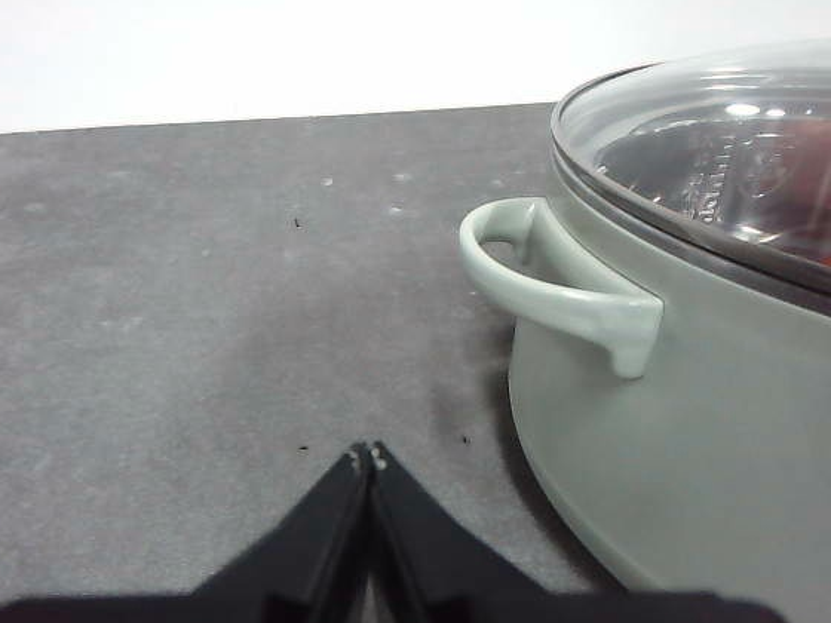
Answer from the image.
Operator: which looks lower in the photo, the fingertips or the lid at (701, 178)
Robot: The fingertips.
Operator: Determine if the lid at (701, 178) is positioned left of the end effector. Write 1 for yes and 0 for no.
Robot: 0
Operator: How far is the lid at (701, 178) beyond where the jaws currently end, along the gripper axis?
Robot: 189 millimetres.
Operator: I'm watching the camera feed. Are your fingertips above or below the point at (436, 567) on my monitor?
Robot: Above.
